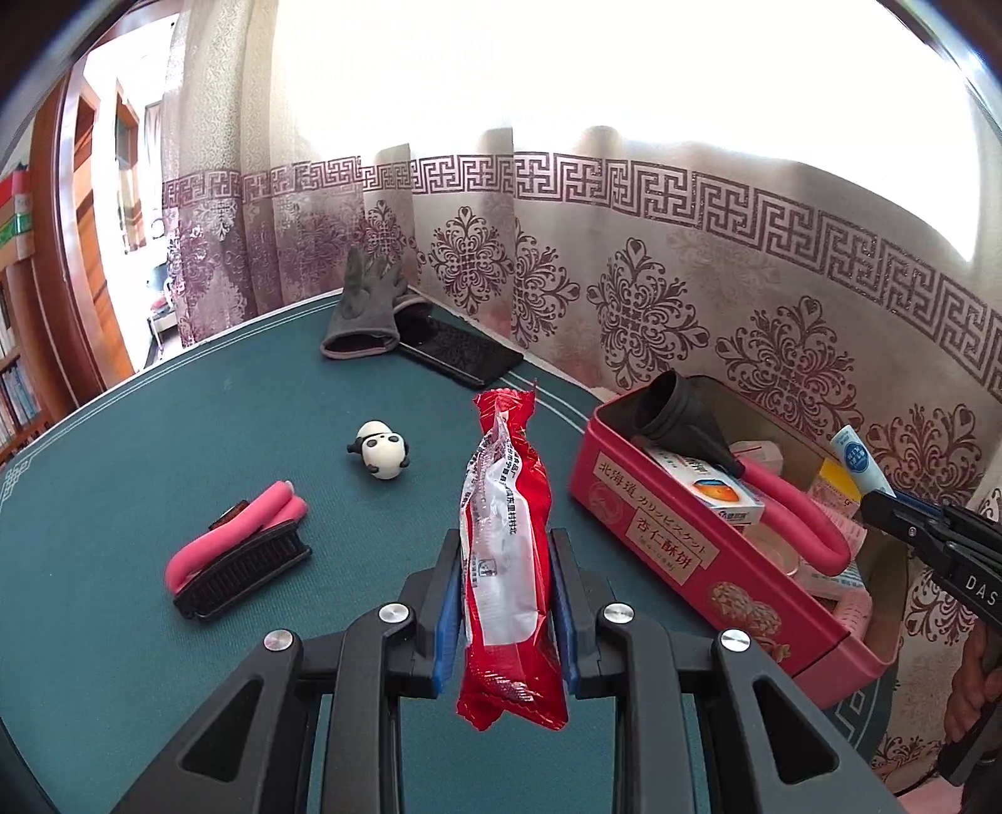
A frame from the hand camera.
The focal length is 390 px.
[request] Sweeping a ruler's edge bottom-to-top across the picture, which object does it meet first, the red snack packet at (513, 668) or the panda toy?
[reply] the red snack packet
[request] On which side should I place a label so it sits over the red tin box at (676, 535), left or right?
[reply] right
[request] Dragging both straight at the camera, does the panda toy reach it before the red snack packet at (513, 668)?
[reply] no
